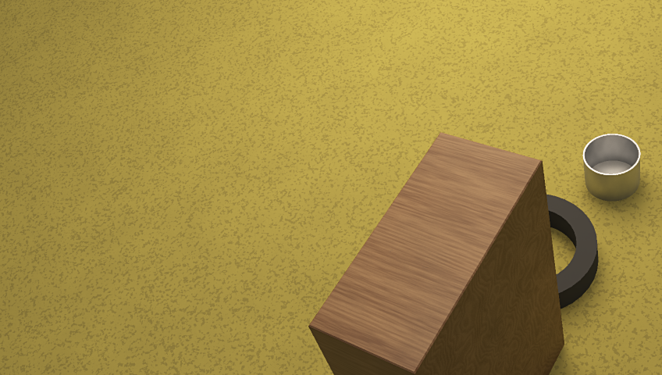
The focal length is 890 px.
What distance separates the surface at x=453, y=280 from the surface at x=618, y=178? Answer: approximately 12.4 inches
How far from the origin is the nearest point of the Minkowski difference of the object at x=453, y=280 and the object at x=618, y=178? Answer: approximately 5.7 inches
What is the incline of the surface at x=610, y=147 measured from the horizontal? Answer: approximately 90 deg
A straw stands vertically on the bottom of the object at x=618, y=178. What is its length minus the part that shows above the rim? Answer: approximately 1.3 inches
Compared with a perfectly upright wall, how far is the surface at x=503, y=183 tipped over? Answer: approximately 90 deg
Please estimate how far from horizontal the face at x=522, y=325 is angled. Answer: approximately 90 deg
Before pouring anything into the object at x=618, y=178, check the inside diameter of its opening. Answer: approximately 1.8 inches
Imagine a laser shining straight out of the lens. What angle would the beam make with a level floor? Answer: approximately 47 deg
